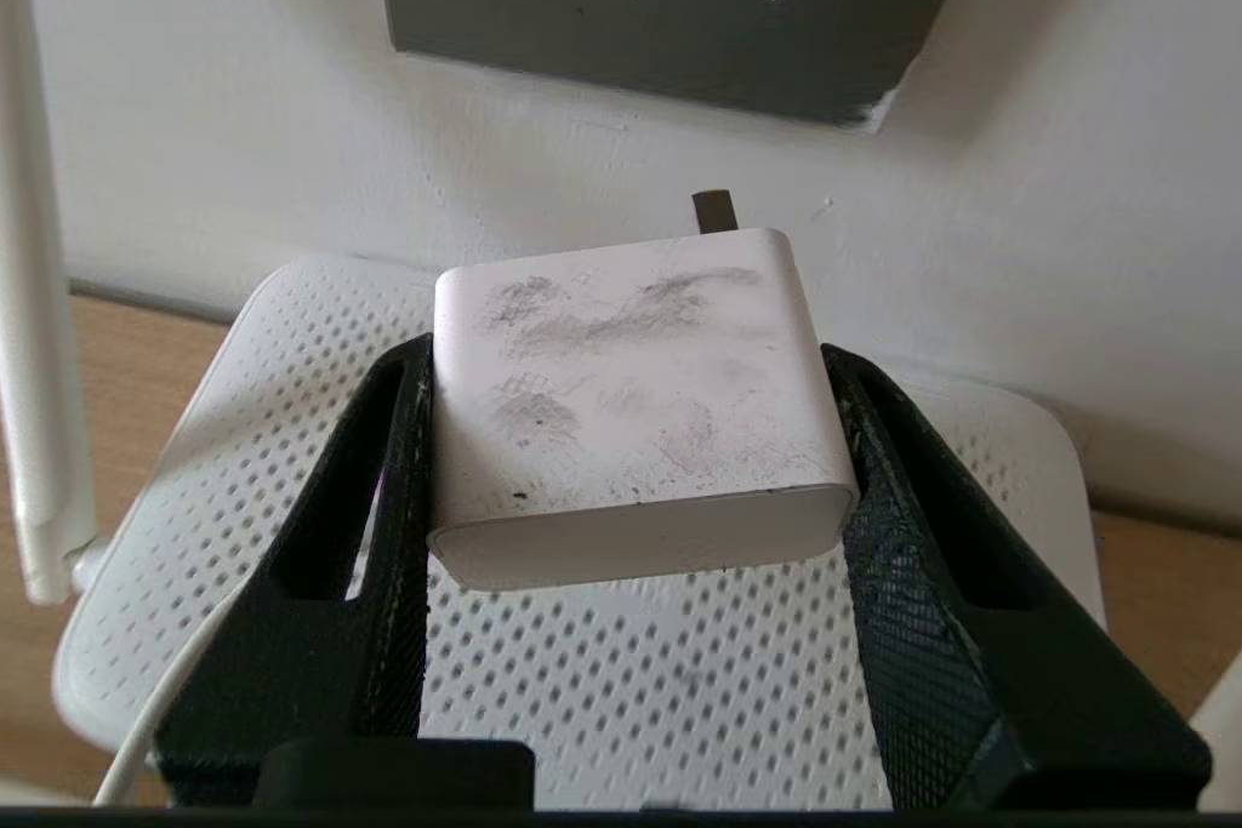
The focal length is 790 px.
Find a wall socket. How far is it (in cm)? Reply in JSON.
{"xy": [780, 35], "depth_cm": 12.7}
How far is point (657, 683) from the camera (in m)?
0.17
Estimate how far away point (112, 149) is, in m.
0.20
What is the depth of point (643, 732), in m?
0.17
